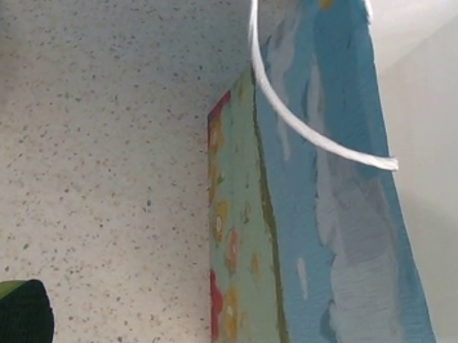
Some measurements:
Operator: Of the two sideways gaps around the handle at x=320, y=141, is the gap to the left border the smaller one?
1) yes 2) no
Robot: 2)
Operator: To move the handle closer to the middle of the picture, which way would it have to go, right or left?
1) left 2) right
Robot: 1)
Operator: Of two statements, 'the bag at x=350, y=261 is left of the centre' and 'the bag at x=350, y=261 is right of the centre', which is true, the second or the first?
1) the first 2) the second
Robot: 2)
